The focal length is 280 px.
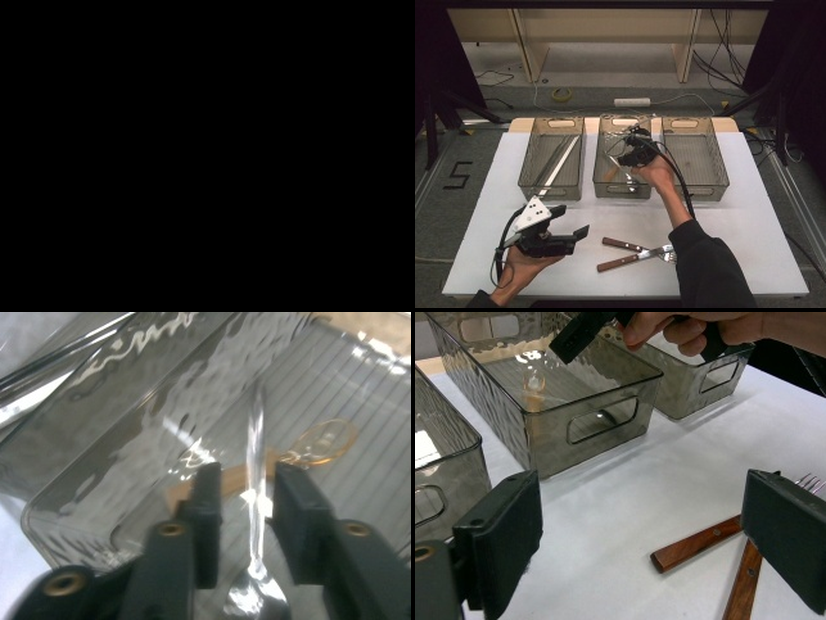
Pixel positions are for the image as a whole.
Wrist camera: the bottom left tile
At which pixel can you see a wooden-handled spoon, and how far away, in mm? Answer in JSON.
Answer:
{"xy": [310, 448], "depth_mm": 195}

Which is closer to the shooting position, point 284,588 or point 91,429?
point 284,588

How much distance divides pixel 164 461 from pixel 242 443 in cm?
5.8

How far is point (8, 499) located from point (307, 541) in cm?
23.2

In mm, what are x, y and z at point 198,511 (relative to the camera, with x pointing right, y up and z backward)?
(-2, -12, -76)

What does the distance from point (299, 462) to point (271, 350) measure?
9.3cm

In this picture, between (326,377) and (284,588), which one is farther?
(326,377)

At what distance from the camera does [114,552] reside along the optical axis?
191mm

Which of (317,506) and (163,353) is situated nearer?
(317,506)

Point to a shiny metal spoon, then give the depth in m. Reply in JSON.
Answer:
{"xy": [256, 505], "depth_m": 0.186}

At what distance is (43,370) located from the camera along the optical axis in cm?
26.7

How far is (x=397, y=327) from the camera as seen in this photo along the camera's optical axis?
0.201m

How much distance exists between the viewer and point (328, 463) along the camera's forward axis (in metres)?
0.189

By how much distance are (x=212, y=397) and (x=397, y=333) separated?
0.501 ft

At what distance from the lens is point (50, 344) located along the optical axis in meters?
0.279

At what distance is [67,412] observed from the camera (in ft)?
0.538

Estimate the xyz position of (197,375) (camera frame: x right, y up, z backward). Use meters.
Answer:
(-0.005, 0.053, -0.164)

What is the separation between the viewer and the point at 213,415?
0.208 m

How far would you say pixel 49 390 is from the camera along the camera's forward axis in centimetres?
24.9
